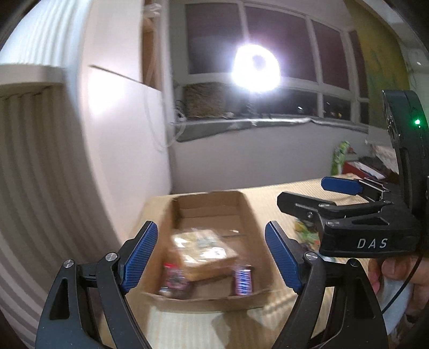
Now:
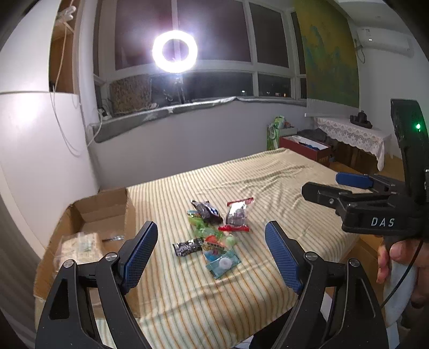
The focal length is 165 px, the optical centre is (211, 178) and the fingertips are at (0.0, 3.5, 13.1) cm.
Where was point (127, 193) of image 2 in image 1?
[243, 196]
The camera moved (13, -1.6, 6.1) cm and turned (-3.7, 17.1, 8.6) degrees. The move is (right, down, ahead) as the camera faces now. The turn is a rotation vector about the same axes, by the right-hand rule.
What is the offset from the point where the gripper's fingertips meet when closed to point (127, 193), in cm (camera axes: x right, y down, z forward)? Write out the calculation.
In image 1: (243, 196)
Lens distortion: too large to triangulate
Depth by eye ≈ 28.7 cm
Right of the camera ≈ -16.1 cm
Down from the camera ≈ 2.9 cm
From the fingertips = (right, down, depth) - fingertips = (-16.1, 2.9, 28.7) - (0.0, 3.5, 13.1) = (-16.1, -0.6, 15.6) cm
Between the fingers? no
